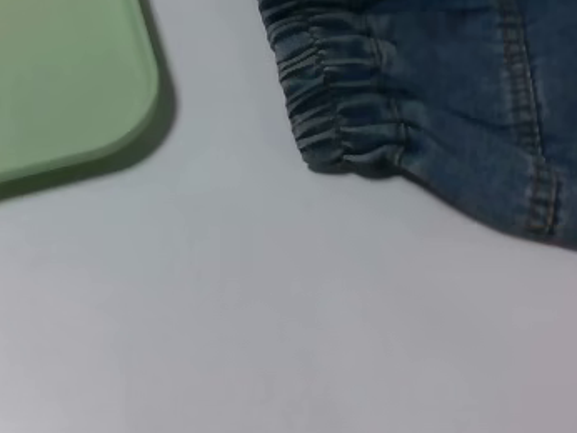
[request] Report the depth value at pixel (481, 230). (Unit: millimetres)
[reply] 387
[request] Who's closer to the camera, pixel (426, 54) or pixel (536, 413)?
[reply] pixel (536, 413)
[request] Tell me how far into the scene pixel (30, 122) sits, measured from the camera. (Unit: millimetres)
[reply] 401
